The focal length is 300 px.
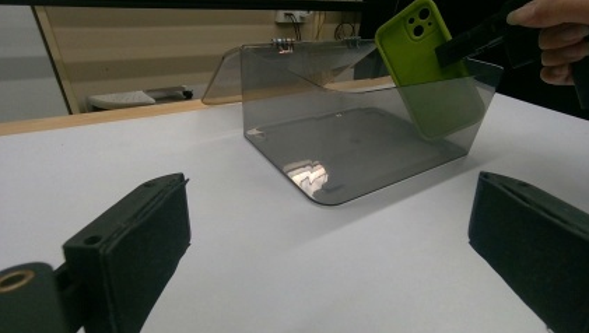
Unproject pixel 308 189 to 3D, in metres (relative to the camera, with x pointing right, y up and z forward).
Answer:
(0.012, -0.020, 0.258)

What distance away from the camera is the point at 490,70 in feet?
0.960

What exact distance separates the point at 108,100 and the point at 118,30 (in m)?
0.281

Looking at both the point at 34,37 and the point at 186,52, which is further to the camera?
the point at 186,52

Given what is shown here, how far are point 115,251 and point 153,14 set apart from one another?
4.479 feet

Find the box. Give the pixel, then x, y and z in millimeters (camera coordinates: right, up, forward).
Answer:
(349, 147), at (42, 14, 232)

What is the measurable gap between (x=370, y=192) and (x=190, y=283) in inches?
6.52

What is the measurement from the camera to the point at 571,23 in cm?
24.2

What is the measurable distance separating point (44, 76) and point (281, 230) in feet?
4.194

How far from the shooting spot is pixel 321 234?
22.5cm

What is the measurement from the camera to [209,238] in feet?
0.703

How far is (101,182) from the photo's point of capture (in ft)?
0.855

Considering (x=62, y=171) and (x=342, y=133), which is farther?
(x=62, y=171)

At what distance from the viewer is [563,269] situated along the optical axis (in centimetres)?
6.3

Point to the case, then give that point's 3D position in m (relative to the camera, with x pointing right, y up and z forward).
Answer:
(420, 41), at (0.146, 0.145, 0.350)

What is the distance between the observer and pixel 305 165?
253mm

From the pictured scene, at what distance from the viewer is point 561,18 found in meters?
0.233

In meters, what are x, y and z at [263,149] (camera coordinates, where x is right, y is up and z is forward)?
(-0.031, 0.018, 0.311)

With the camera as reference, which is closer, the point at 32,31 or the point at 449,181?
the point at 449,181
